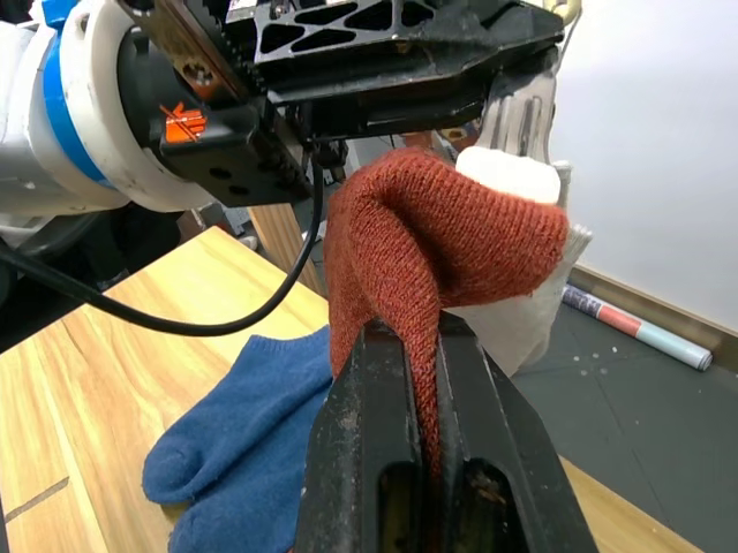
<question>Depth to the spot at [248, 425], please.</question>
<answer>Approx. 0.320m.</answer>
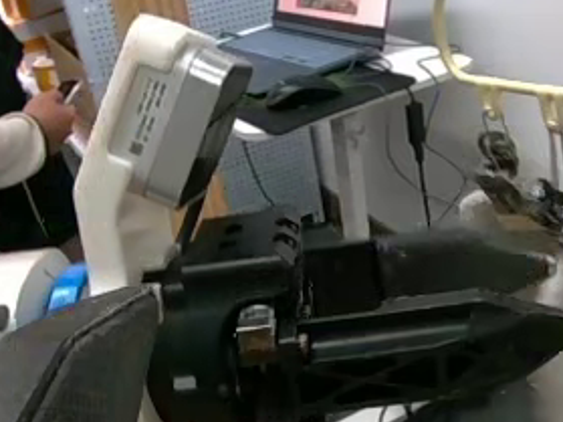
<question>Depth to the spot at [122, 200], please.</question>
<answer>Approx. 0.199m.</answer>
